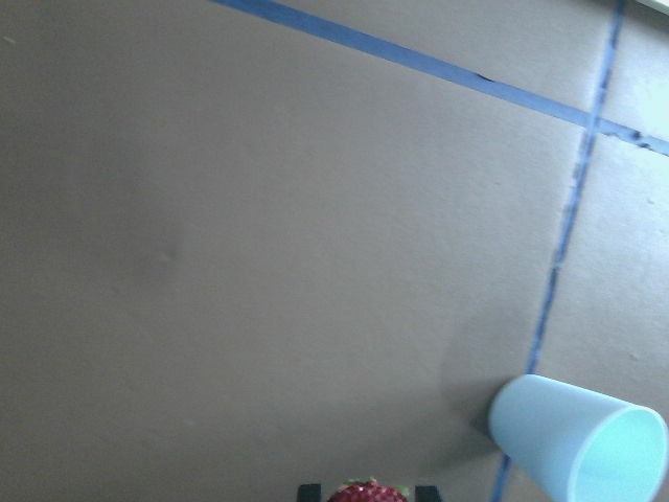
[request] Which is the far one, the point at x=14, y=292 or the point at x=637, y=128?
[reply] the point at x=637, y=128
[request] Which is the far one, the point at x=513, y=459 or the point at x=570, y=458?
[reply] the point at x=513, y=459
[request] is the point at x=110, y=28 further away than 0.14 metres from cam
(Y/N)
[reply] Y
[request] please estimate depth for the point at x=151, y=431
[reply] approximately 0.251 metres
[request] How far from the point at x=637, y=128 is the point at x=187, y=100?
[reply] approximately 0.314 metres
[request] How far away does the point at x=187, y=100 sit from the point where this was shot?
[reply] approximately 0.238 metres
